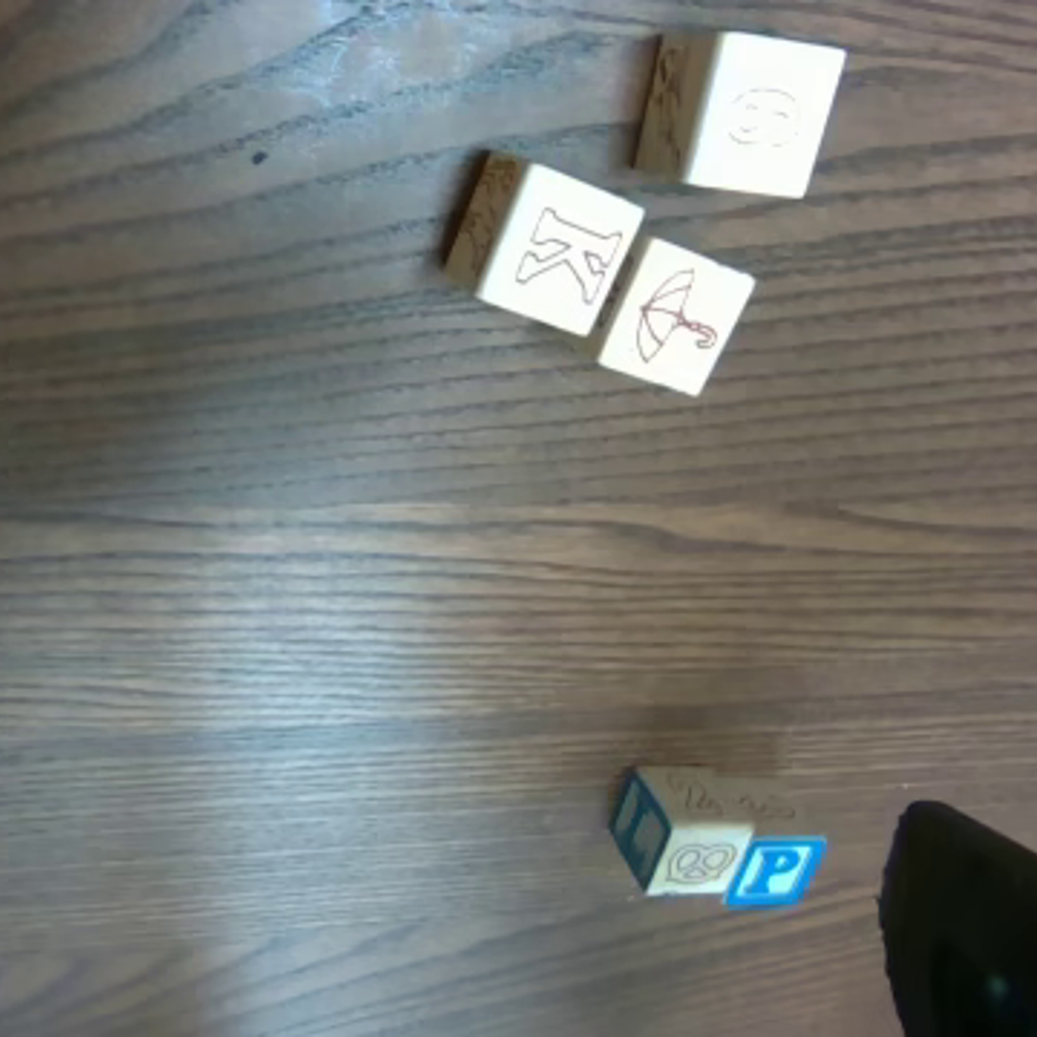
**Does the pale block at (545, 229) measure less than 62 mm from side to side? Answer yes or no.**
yes

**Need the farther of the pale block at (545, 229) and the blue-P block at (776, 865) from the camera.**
the blue-P block

